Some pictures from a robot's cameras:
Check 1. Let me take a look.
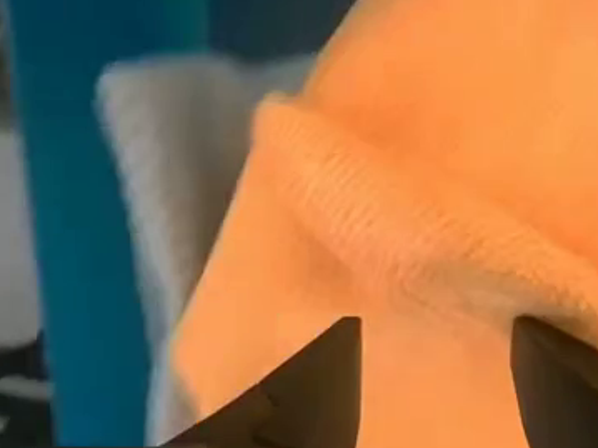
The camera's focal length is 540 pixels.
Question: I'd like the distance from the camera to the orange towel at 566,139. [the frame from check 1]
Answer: 9.8 cm, roughly.

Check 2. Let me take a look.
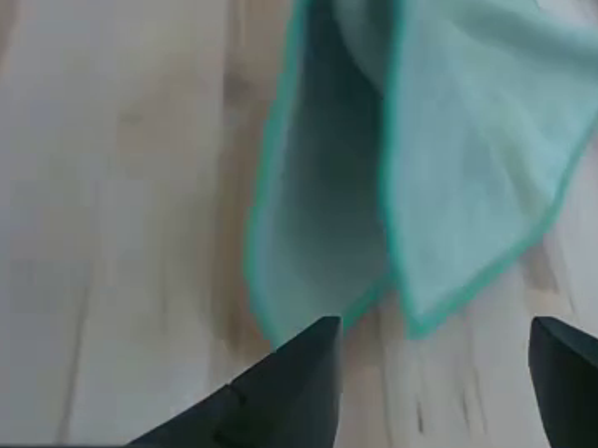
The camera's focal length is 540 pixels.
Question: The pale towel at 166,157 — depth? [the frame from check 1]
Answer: Somewhere near 14.9 cm.

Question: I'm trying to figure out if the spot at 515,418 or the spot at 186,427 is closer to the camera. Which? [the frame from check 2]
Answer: The spot at 186,427 is nearer the lens.

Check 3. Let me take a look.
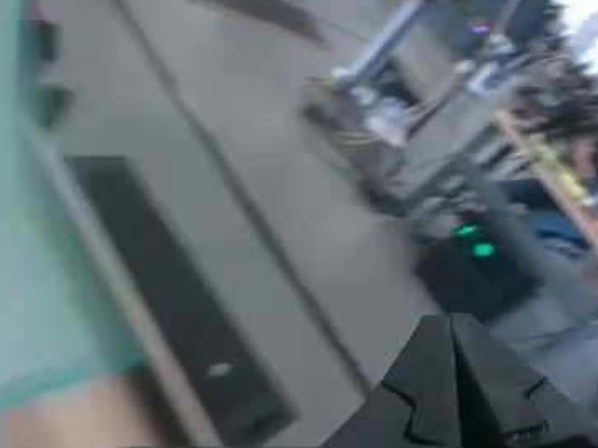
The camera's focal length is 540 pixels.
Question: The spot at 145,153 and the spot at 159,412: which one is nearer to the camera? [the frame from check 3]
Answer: The spot at 159,412 is closest.

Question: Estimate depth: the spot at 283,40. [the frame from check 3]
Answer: Around 368.4 cm.

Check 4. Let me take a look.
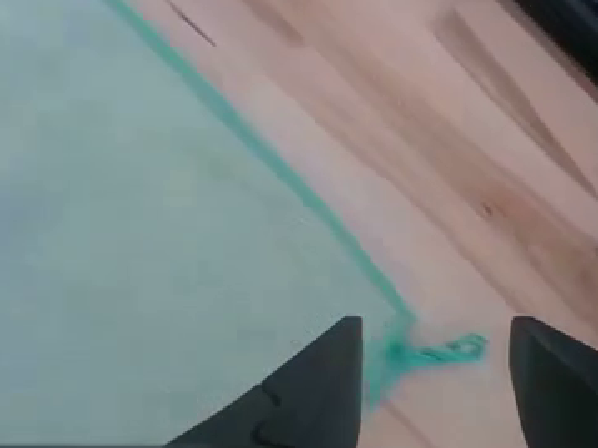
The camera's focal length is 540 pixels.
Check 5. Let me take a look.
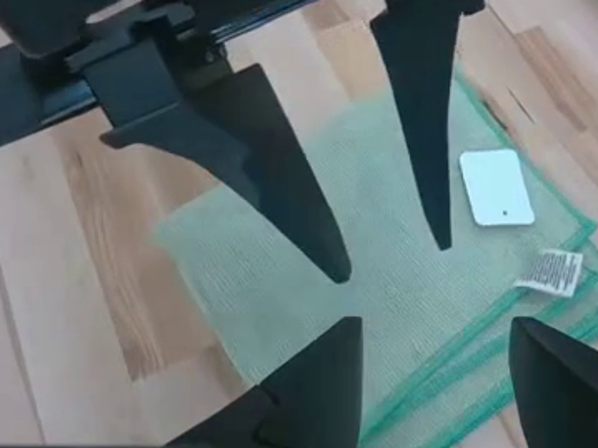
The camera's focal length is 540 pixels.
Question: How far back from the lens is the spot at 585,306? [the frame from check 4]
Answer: About 20.3 cm from the camera.

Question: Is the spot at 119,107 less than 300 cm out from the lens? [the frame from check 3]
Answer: yes

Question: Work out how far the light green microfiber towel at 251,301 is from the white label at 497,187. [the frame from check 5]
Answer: They're about 15.9 cm apart.

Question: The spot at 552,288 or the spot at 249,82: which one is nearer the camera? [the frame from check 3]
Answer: The spot at 552,288 is closer to the camera.

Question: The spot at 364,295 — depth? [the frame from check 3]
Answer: I'd say 234.9 cm.

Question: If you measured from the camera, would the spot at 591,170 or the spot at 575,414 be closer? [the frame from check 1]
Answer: It's the spot at 575,414.

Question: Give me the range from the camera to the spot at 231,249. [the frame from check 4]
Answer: Around 19.1 cm.

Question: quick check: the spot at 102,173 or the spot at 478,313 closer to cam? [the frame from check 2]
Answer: The spot at 102,173 is nearer.

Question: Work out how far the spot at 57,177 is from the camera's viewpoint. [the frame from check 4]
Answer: Looks like 19.1 cm.

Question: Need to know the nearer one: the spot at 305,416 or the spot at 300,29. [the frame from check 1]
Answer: The spot at 305,416 is nearer.

